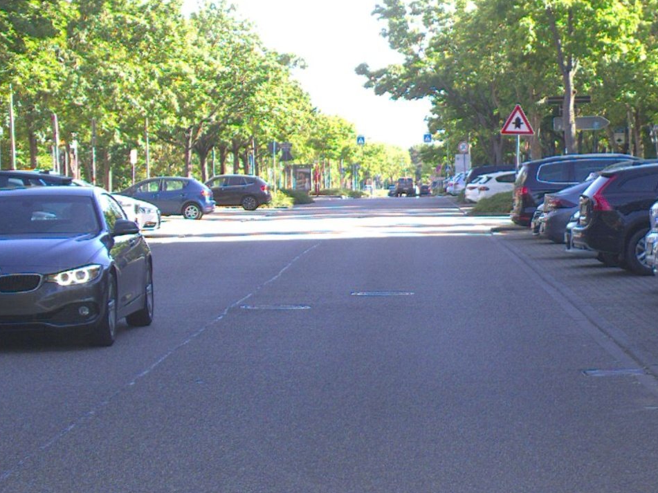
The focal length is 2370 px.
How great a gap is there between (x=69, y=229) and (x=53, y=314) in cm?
308

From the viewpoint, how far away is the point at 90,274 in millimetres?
20801

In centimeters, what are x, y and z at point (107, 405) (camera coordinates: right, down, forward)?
(-144, 103, 1551)

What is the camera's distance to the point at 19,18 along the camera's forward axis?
54085 mm

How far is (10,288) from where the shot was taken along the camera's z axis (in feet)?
67.9

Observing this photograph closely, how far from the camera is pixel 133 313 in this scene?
2094 cm

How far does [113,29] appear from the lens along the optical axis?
7697 cm

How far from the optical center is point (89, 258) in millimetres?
20627

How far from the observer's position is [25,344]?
834 inches

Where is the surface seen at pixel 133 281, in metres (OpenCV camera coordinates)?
(-1.72, 0.30, 20.98)

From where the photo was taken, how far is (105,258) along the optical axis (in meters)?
20.7

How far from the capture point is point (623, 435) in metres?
13.6

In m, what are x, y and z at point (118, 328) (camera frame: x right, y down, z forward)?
(-1.85, 0.72, 21.02)
